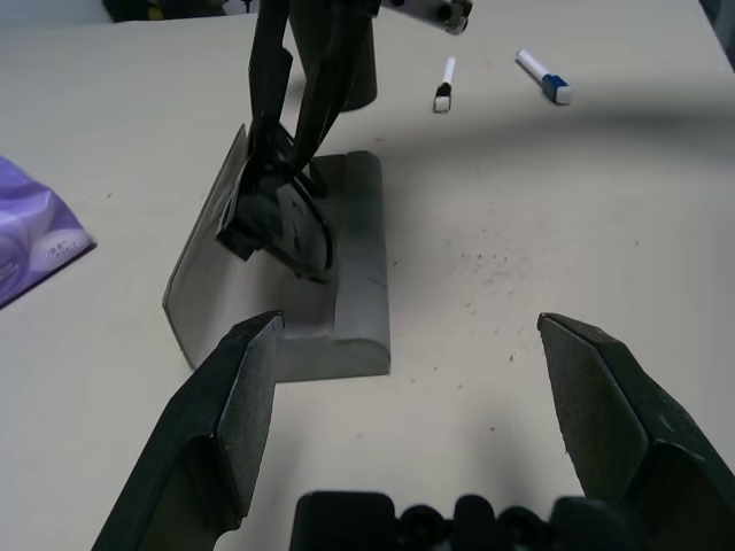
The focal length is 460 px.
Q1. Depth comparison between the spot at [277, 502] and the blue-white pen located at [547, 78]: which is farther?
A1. Looks like the blue-white pen located at [547, 78].

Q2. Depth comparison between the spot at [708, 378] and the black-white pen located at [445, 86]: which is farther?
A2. Looks like the black-white pen located at [445, 86].

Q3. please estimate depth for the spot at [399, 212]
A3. Roughly 27.1 cm.

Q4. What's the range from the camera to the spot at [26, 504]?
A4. About 17.0 cm.

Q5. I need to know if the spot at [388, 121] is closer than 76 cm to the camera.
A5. Yep

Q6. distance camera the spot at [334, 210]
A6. 24.8 cm, roughly.

